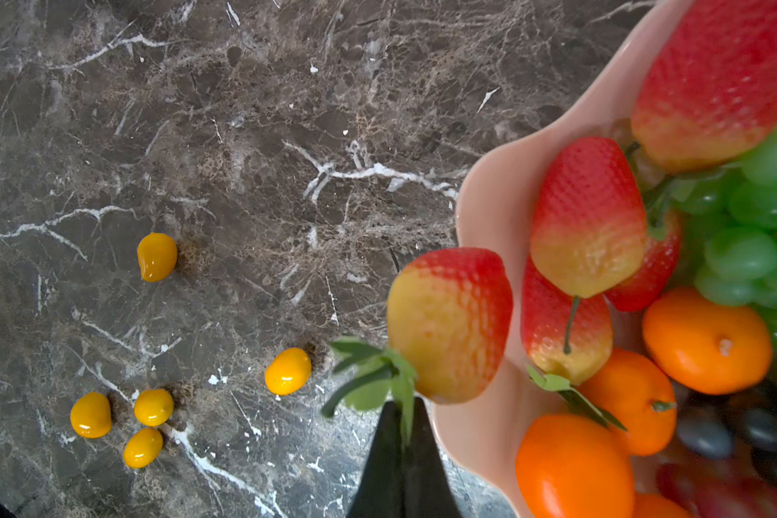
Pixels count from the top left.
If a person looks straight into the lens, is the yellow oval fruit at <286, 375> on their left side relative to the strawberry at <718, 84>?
No
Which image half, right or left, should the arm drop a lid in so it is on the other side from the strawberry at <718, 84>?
Left
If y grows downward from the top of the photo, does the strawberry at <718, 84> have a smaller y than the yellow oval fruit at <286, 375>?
Yes
